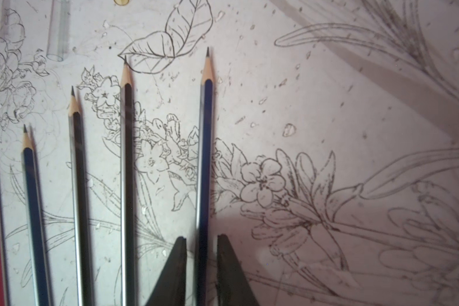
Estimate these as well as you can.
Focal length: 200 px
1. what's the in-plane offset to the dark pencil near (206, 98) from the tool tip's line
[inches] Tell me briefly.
Shift 0.1 inches to the right and 2.3 inches up.
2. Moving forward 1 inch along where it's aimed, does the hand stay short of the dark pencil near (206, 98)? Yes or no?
Yes
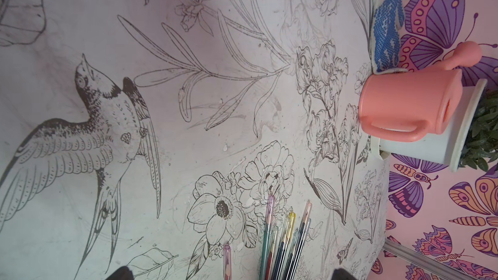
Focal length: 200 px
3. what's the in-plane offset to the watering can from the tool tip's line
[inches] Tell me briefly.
Shift 11.3 inches to the right and 0.9 inches up.
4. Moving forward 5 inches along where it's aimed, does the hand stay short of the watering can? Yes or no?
Yes
